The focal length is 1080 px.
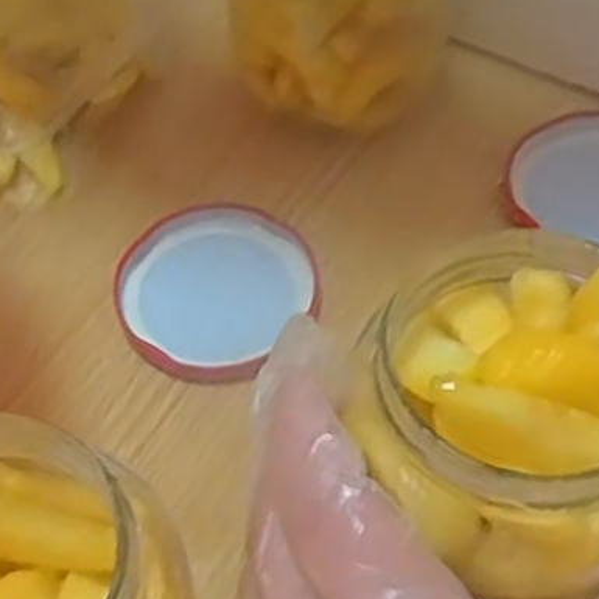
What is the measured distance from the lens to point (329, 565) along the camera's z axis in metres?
0.229

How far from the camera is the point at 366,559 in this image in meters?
0.225

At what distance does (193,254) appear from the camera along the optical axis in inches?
15.30

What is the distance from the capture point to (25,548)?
25.6 cm

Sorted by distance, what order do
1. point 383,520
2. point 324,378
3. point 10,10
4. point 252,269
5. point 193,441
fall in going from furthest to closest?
1. point 10,10
2. point 252,269
3. point 193,441
4. point 324,378
5. point 383,520

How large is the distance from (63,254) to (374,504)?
210mm

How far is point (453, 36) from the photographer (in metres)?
0.459

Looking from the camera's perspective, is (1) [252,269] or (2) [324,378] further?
(1) [252,269]

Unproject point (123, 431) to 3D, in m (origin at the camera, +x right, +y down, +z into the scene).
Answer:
(-0.058, 0.044, 0.353)

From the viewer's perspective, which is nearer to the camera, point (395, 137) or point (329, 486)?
point (329, 486)

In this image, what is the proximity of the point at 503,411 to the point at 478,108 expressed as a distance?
25.9 centimetres

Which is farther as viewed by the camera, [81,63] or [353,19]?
[81,63]

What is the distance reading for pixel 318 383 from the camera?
0.824 feet

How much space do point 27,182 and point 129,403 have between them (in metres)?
0.110

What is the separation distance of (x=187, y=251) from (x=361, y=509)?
180 mm

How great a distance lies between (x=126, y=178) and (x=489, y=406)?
239 mm

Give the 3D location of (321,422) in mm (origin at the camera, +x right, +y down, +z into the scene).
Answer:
(5, 28, 242)

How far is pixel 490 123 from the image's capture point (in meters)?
0.455

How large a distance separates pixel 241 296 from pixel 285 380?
5.08 inches

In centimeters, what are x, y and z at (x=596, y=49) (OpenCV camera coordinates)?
(11.6, -9.8, 43.2)

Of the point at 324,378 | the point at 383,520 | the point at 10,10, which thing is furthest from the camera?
the point at 10,10

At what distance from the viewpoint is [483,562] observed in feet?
0.785

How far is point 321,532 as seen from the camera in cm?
23.1
